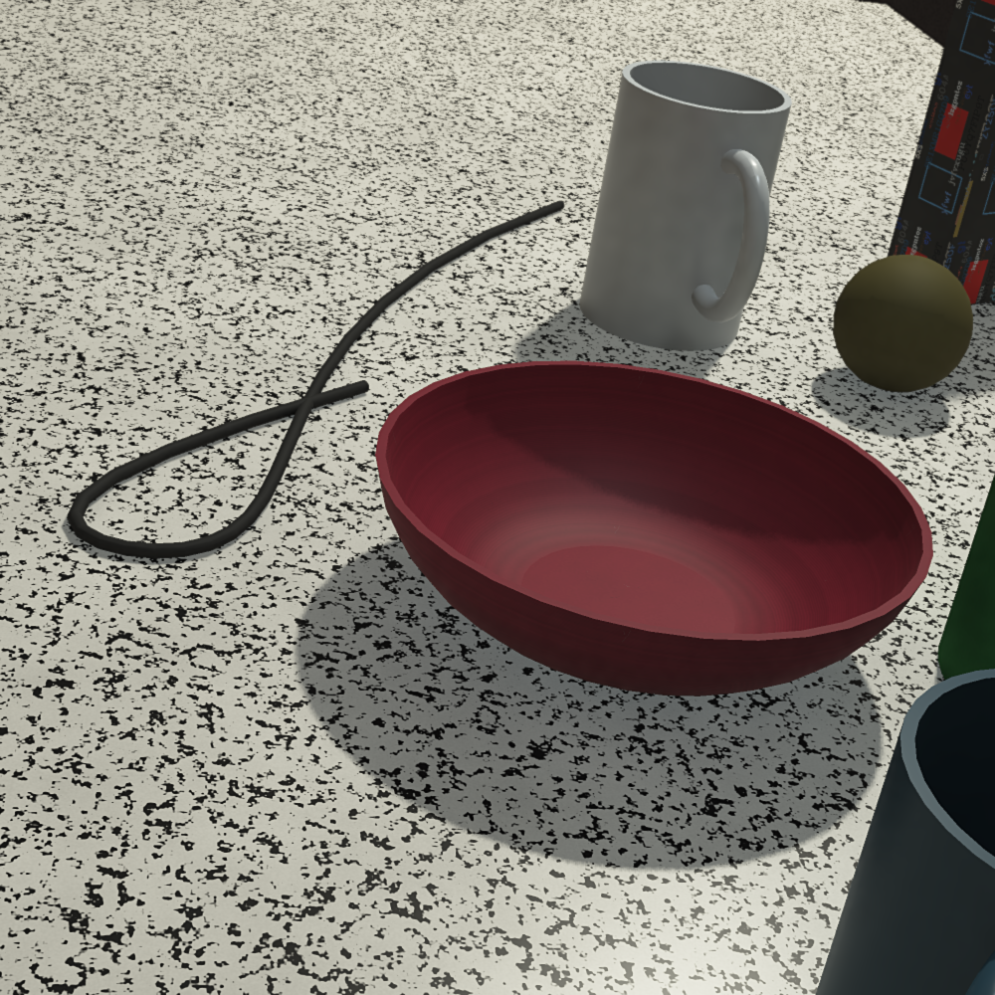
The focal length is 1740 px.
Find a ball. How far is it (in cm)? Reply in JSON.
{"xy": [902, 323], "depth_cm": 69.3}
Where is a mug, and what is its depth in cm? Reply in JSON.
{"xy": [684, 204], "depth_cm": 70.3}
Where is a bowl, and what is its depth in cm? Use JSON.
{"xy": [649, 524], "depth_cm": 58.2}
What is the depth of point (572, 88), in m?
1.073
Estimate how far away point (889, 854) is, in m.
0.352
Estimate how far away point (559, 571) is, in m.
0.551
